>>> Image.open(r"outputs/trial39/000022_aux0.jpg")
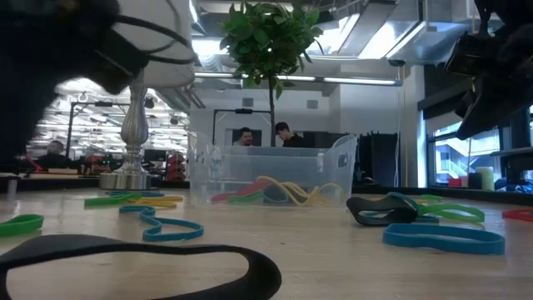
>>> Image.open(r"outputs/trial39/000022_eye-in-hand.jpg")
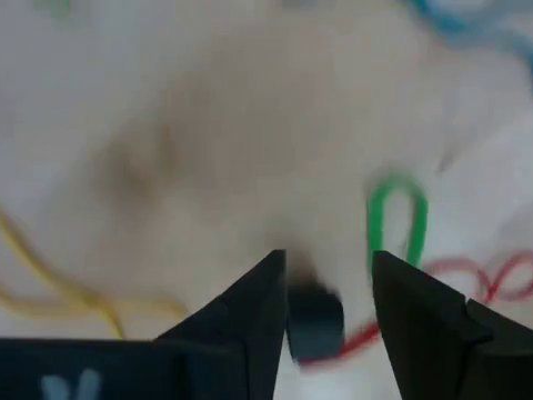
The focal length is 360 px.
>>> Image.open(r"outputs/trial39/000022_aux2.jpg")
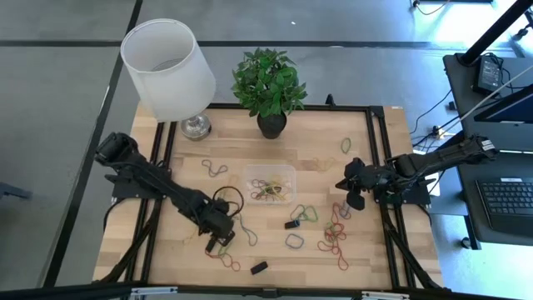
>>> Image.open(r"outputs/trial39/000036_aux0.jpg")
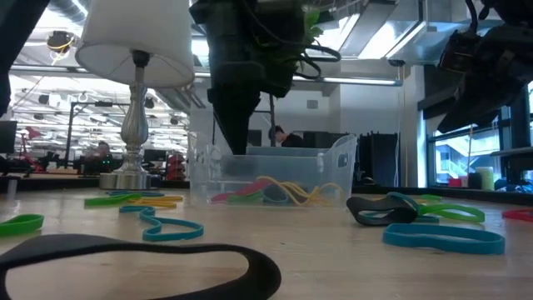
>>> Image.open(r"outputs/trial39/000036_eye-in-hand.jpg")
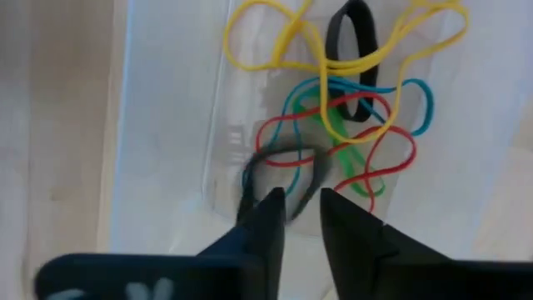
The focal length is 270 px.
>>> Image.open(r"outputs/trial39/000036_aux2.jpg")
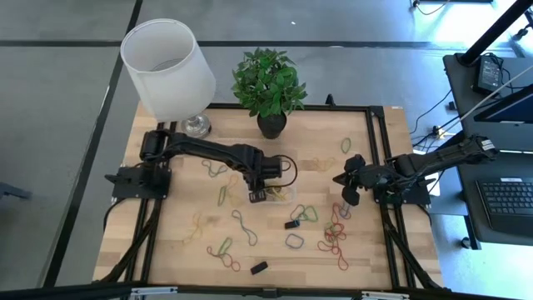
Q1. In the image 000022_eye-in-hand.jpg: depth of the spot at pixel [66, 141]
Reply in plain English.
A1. Depth: 124 mm.

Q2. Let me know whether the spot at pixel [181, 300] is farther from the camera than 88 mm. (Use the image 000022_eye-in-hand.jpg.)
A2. yes

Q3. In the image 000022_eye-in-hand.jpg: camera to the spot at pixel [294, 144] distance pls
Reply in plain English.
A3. About 137 mm from the camera.

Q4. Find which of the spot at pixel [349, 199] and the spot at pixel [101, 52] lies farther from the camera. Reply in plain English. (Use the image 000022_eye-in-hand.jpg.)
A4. The spot at pixel [349, 199] is further away.

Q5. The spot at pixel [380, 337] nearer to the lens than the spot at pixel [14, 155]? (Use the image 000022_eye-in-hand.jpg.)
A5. no

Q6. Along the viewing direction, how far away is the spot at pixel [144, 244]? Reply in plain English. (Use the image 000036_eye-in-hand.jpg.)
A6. 182 mm or so.

